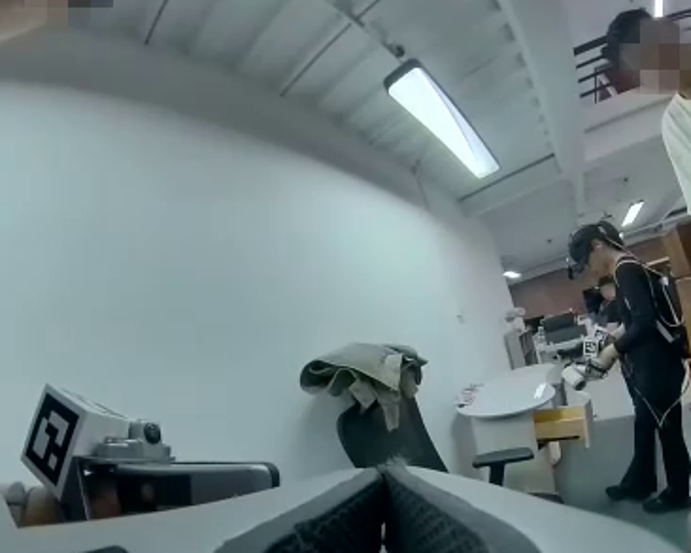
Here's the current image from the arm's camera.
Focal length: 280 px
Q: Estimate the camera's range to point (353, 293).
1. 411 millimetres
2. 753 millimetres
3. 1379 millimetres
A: 3. 1379 millimetres
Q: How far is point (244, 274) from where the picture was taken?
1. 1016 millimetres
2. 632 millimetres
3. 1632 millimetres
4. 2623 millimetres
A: 1. 1016 millimetres
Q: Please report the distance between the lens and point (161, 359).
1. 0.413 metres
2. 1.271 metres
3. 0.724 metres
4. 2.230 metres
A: 3. 0.724 metres
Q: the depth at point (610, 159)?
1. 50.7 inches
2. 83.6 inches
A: 2. 83.6 inches
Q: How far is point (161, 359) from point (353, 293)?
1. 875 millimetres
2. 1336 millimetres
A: 1. 875 millimetres
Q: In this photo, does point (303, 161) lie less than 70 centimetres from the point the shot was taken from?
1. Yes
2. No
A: 2. No
